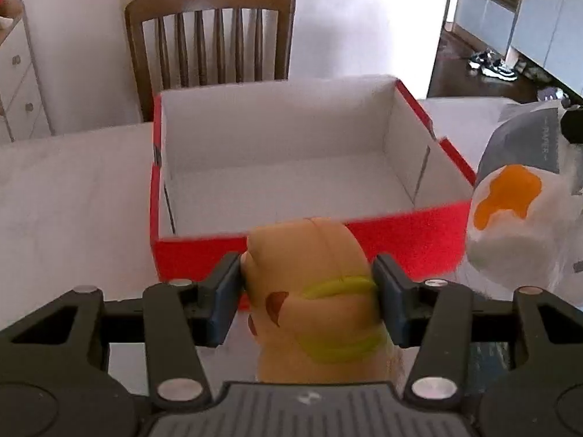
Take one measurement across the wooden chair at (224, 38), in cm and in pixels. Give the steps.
Actual size: about 44.2 cm
Endpoints: (130, 58), (293, 25)
Size in the image = sqrt((293 - 130)^2 + (58 - 25)^2) = 166 px
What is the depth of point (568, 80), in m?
2.131
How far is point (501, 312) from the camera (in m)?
0.087
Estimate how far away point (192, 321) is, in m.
0.094
